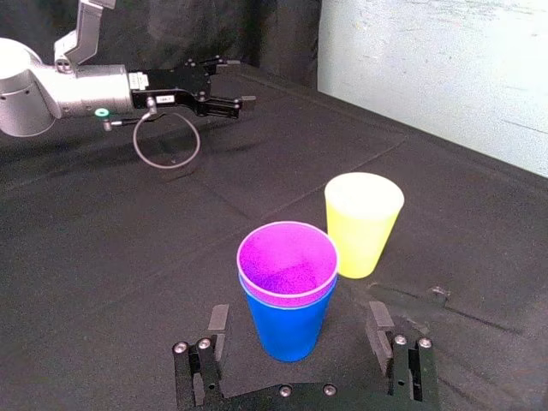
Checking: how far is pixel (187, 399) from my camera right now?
13.5 cm.
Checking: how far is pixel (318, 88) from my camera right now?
107.6 cm.
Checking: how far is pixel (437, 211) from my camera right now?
38.7 cm.
